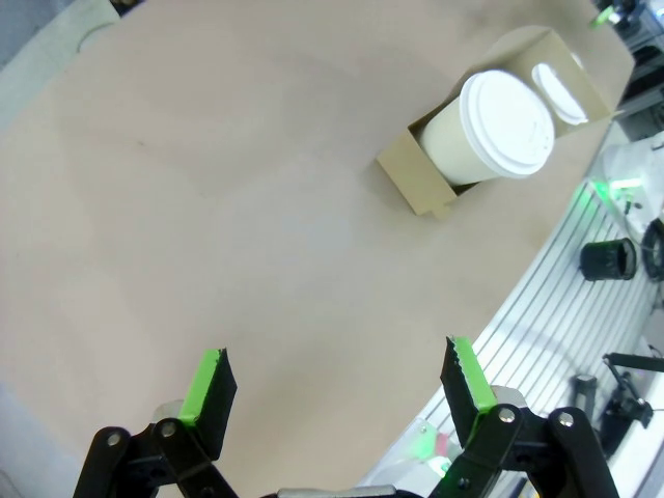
Q: How far would I have to move to get from the surface at x=33, y=287 to the surface at x=324, y=423 in a straight line? Round it.
A: 0.36 meters.
Q: Quick one: depth of the surface at x=324, y=423? Round it.
A: 0.38 meters.
Q: What distance separates the surface at x=140, y=246 from the surface at x=167, y=60? Round it.
A: 0.22 meters.
Q: Camera distance of the surface at x=44, y=288? Round it.
A: 0.33 meters.
Q: How far back from the lens is the surface at x=167, y=60? Round it.
A: 0.37 meters.
Q: Less than 0.49 meters between the lens and the surface at x=33, y=287? True or false?
A: True.
Q: Which is the more distant of the surface at x=279, y=482 and the surface at x=414, y=33?
A: The surface at x=414, y=33.
